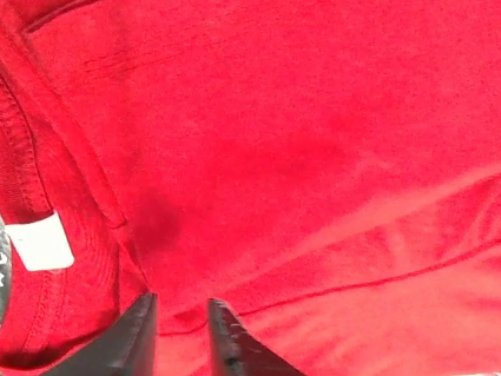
Does the white label measure less than 1 centimetre from side to side?
[A] Yes
[B] No
Answer: [B] No
Say the depth of the red cloth.
[A] 18 centimetres
[B] 35 centimetres
[C] 25 centimetres
Answer: [A] 18 centimetres
